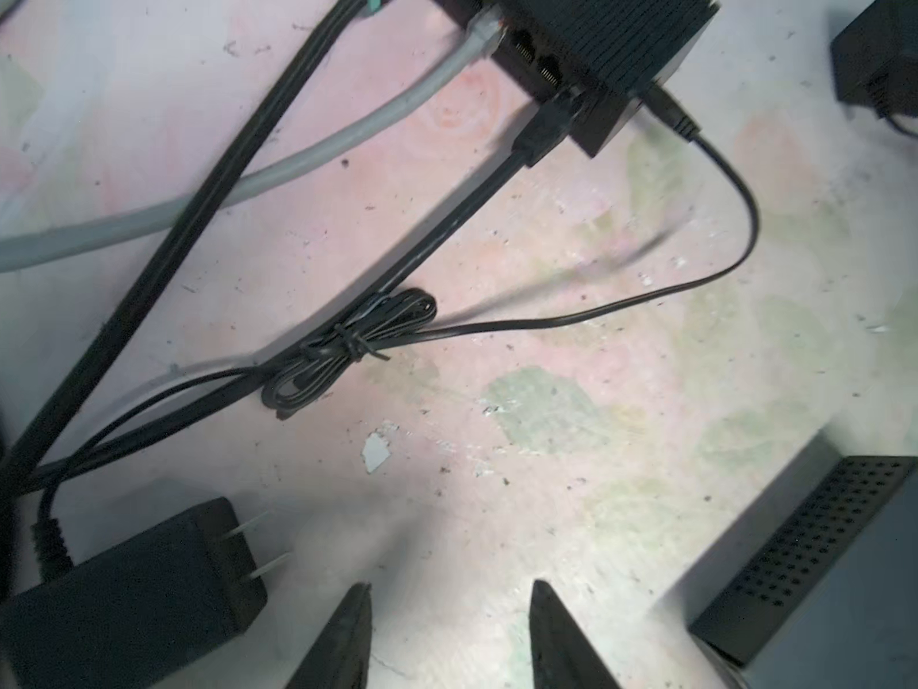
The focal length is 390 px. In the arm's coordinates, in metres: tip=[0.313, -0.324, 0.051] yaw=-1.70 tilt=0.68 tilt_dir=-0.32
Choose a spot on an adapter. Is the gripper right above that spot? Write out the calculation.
Adapter: pixel (137, 590)
Spot straight below the gripper: (425, 552)
Gap right in the image ≈ -0.079 m
Gap up in the image ≈ 0.000 m
Image right, in the arm's axes = (cos(yaw), sin(yaw)) = (cos(-1.70), sin(-1.70)) = (-0.129, -0.992)
Image up, in the arm's axes = (-sin(yaw), cos(yaw)) = (0.992, -0.129)
Move = gap right × image right + gap up × image up = -0.079 × (-0.129, -0.992) + 0.000 × (0.992, -0.129) = (0.010, 0.078) m
Goal = tip + move = (0.313, -0.324) + (0.010, 0.078) = (0.323, -0.246) m
Distance to move = √(0.010² + 0.078²) = 0.079 m
Lined up (within 0.02 m)? 0.079 ≥ 0.02, so no
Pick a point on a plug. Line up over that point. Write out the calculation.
Plug: pixel (542, 126)
Spot straight below the gripper: (425, 552)
Gap right in the image ≈ 0.043 m
Gap up in the image ≈ 0.149 m
Image right, in the arm's axes = (cos(yaw), sin(yaw)) = (cos(-1.70), sin(-1.70)) = (-0.129, -0.992)
Image up, in the arm's axes = (-sin(yaw), cos(yaw)) = (0.992, -0.129)
Move = gap right × image right + gap up × image up = 0.043 × (-0.129, -0.992) + 0.149 × (0.992, -0.129) = (0.142, -0.062) m
Goal = tip + move = (0.313, -0.324) + (0.142, -0.062) = (0.455, -0.386) m
Distance to move = √(0.142² + (-0.062)²) = 0.155 m
Lined up before moving (within 0.02 m)? 0.155 ≥ 0.02, so no
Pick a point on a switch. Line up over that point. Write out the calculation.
Switch: pixel (597, 40)
Spot straight below the gripper: (425, 552)
Gap right in the image ≈ 0.061 m
Gap up in the image ≈ 0.175 m
Image right, in the arm's axes = (cos(yaw), sin(yaw)) = (cos(-1.70), sin(-1.70)) = (-0.129, -0.992)
Image up, in the arm's axes = (-sin(yaw), cos(yaw)) = (0.992, -0.129)
Move = gap right × image right + gap up × image up = 0.061 × (-0.129, -0.992) + 0.175 × (0.992, -0.129) = (0.166, -0.083) m
Goal = tip + move = (0.313, -0.324) + (0.166, -0.083) = (0.479, -0.407) m
Distance to move = √(0.166² + (-0.083)²) = 0.186 m
Lined up before moving (within 0.02 m)? 0.186 ≥ 0.02, so no
